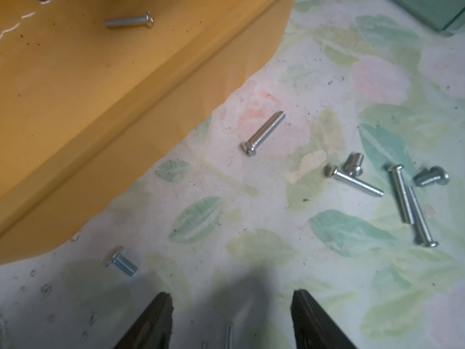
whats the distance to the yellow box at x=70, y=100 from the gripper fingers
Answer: 14.6 cm.
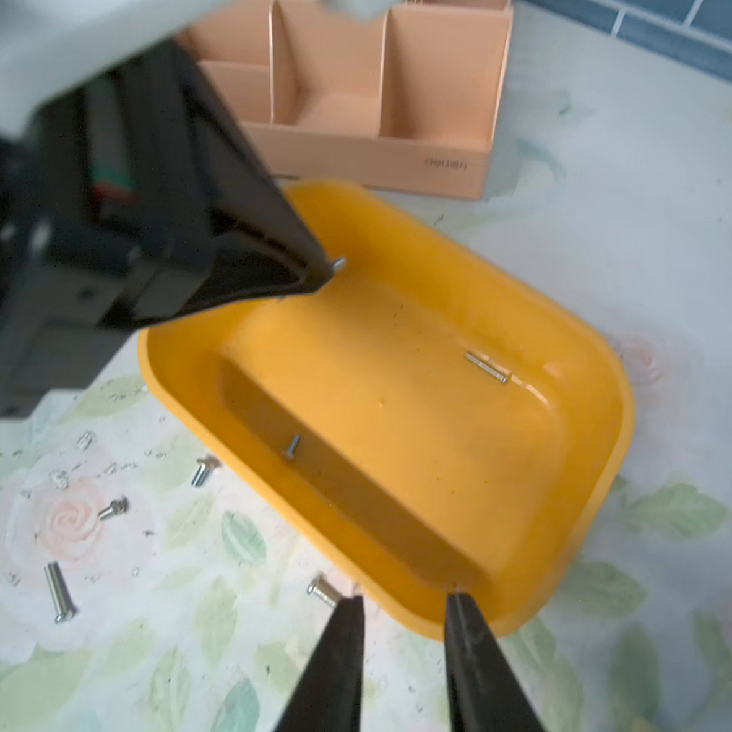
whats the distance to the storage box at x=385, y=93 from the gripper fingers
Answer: 33.6 cm.
